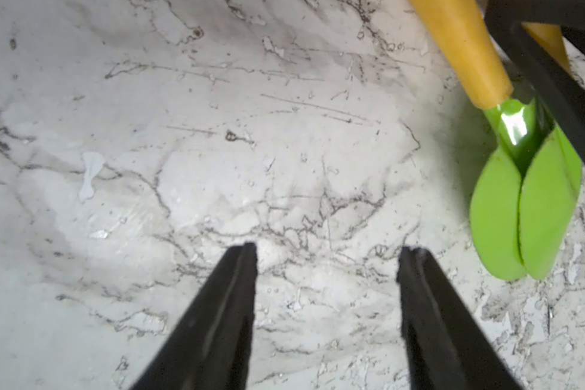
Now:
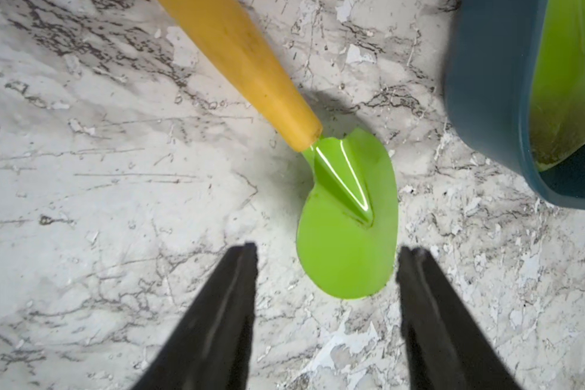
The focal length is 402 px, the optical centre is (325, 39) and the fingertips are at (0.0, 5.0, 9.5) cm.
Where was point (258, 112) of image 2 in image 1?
[439, 60]
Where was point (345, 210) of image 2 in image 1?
[520, 182]
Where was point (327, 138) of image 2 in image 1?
[514, 99]
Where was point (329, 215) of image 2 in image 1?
[505, 184]
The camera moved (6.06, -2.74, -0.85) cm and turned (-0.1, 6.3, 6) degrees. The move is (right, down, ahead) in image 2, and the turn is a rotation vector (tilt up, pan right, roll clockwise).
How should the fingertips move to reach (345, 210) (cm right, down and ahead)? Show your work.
Match in image 1: (520, 182)
Lens distortion: small
Corrected for the turn = (520, 182) rotated by (0.1, -6.3, -6) degrees = (481, 157)
Shift in x = 481 − 345 = 136 px
Pixels from centre = 481 − 325 = 156 px
Depth = (focal length × move right − pixels from centre × move ahead) / shift = (402 × 6.06 − 156 × (-0.85)) / 136 = (2436.12 − (-132.6)) / 136 = 2568.72 / 136 = 18.9 cm
Right of the camera ≈ 0.9 cm
Down from the camera ≈ 7.5 cm
From the fingertips = (right, down, depth) − fingertips = (0.9, 7.5, 18.9) − (0.0, 5.0, 9.5) = (0.9, 2.5, 9.4) cm
Is that point where the fingertips would close? no
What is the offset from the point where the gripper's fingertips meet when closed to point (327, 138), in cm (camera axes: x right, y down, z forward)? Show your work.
Match in image 1: (514, 99)
Lens distortion: small
Corrected for the turn = (514, 99) rotated by (0.1, -6.3, -6) degrees = (467, 79)
Shift in x = 467 − 327 = 140 px
Pixels from centre = 467 − 325 = 142 px
Depth = (focal length × move right − pixels from centre × move ahead) / shift = (402 × 6.06 − 142 × (-0.85)) / 140 = (2436.12 − (-120.7)) / 140 = 2556.82 / 140 = 18.3 cm
Right of the camera ≈ 0.1 cm
Down from the camera ≈ 4.2 cm
From the fingertips = (right, down, depth) − fingertips = (0.1, 4.2, 18.3) − (0.0, 5.0, 9.5) = (0.1, -0.8, 8.8) cm
Is that point where the fingertips would close? no
